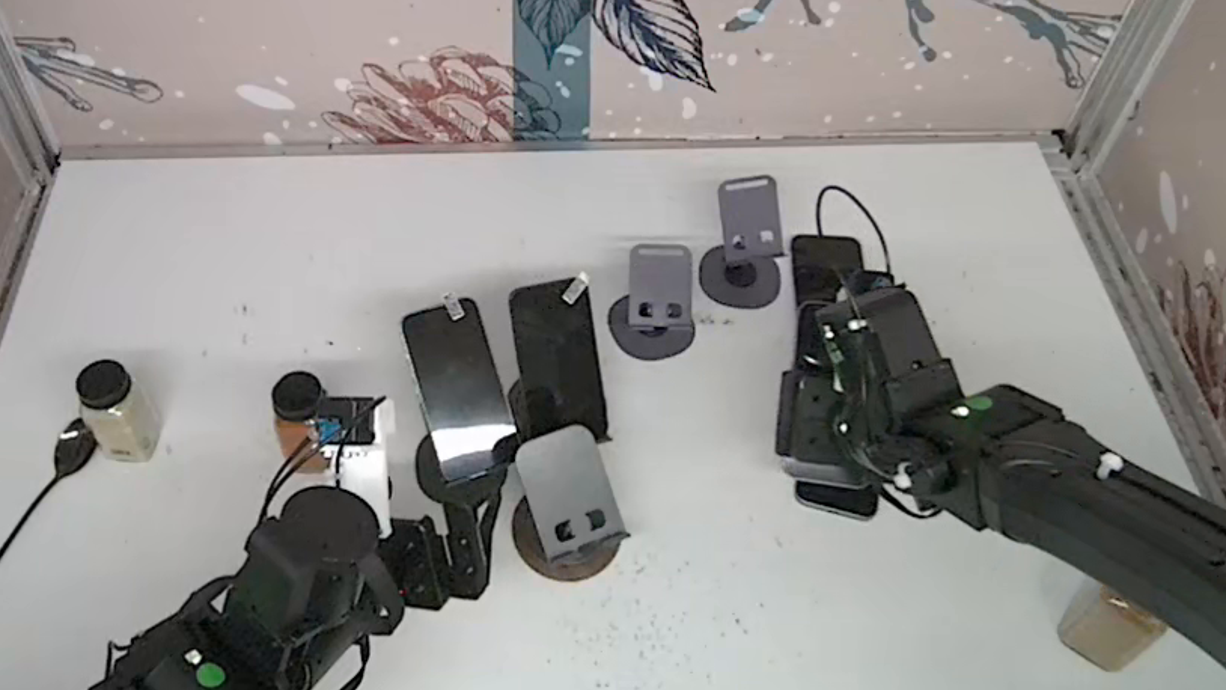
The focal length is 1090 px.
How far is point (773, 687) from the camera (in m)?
0.864
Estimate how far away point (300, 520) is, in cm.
61.5
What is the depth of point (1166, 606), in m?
0.523
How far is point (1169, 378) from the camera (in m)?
1.088
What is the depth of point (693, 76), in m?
1.223
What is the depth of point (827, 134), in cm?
128.4
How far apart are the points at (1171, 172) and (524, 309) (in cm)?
70.8
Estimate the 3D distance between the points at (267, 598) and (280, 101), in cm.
74.1
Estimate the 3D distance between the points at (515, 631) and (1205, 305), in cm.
74.5
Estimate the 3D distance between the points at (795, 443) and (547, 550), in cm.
21.4
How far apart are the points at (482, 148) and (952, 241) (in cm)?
52.7
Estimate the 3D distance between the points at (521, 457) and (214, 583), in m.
0.313
